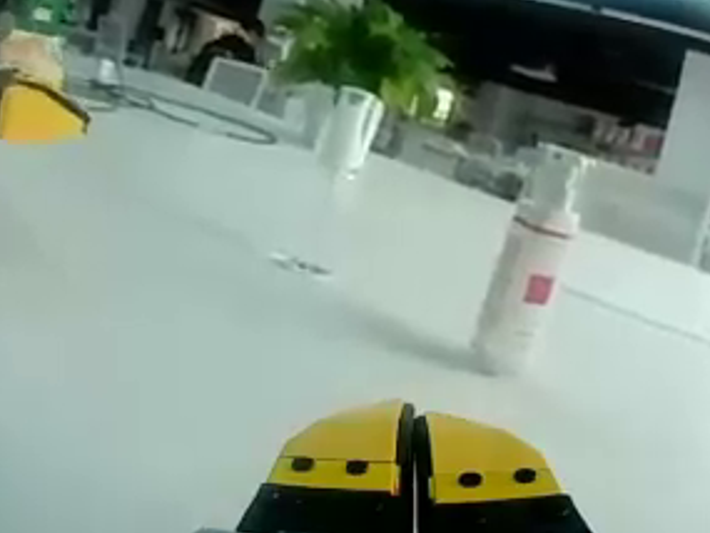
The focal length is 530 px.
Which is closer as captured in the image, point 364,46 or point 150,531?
point 150,531

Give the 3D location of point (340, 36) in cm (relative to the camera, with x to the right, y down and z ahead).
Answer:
(-3.3, -39.8, 86.0)

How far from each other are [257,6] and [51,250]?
5.203 meters

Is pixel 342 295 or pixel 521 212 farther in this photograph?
pixel 342 295

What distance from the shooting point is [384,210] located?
0.651 metres

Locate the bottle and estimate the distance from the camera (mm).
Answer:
(524, 265), 253 mm

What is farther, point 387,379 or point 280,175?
point 280,175

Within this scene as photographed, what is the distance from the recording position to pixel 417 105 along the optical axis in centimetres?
94.5

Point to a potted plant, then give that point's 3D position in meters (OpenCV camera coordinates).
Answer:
(352, 66), at (-0.009, -0.347, 0.877)

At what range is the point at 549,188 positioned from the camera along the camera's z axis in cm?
24.8

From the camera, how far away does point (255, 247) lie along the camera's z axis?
36.7 centimetres

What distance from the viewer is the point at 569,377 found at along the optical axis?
290 mm

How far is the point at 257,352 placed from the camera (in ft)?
0.755

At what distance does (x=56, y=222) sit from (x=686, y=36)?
5393 mm

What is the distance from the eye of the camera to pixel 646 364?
13.27 inches

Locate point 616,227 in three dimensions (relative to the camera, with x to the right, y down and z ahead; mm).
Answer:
(593, -71, 1103)

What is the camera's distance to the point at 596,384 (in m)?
0.288

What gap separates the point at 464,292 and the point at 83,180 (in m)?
0.312

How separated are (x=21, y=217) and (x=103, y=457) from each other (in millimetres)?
190
